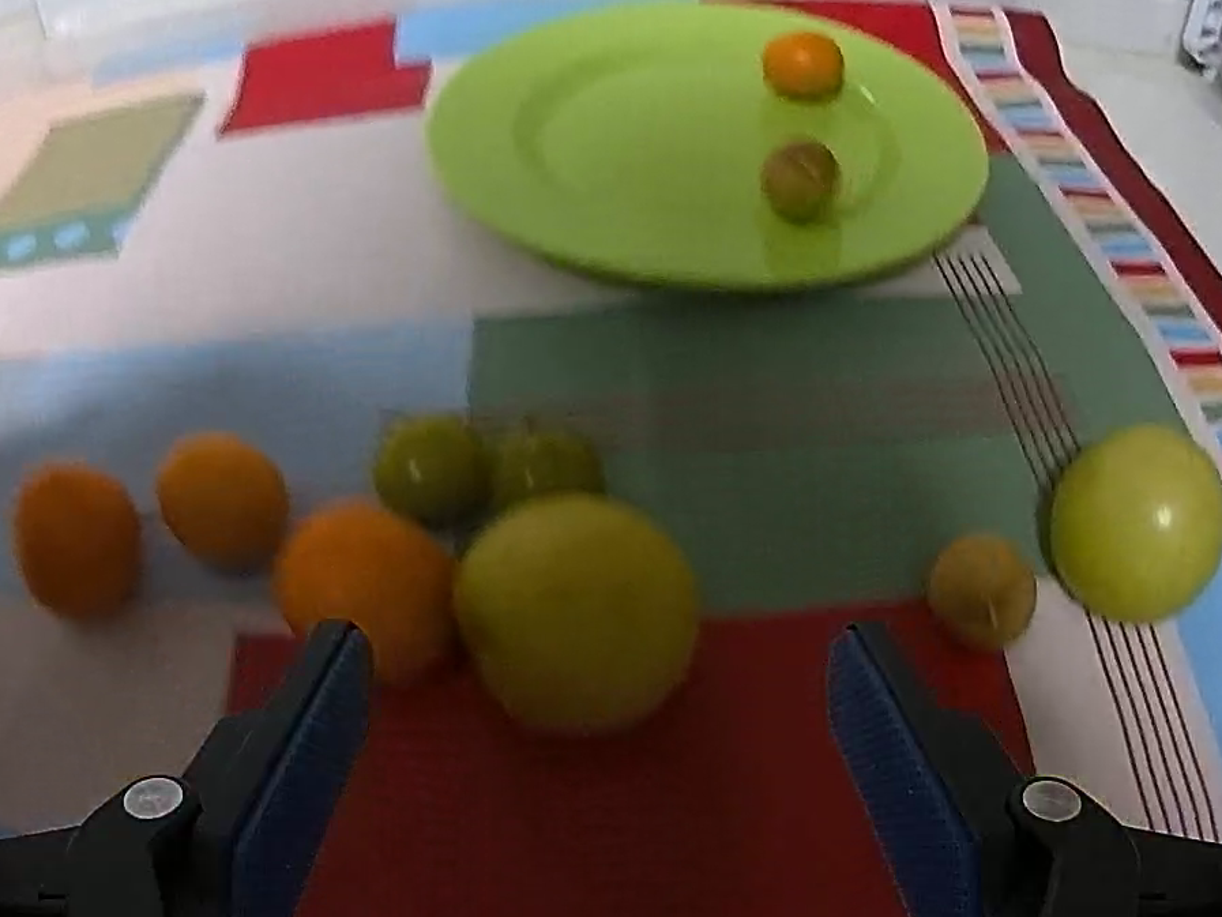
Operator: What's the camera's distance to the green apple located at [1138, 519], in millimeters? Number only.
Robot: 164
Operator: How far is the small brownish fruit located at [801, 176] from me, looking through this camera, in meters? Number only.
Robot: 0.274
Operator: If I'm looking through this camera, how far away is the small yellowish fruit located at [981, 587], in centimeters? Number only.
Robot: 17.1
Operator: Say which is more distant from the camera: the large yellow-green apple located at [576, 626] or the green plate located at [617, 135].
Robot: green plate
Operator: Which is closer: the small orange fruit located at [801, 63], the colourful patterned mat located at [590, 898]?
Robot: colourful patterned mat
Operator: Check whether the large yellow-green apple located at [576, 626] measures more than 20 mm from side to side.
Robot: yes
